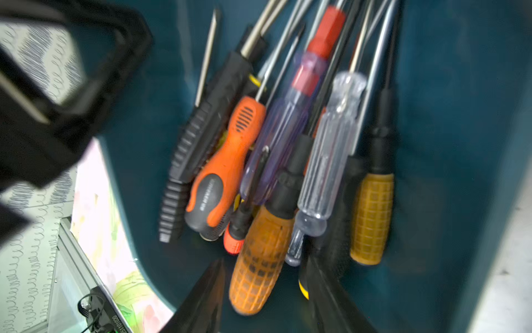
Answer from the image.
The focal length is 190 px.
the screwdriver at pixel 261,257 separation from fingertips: 6 mm
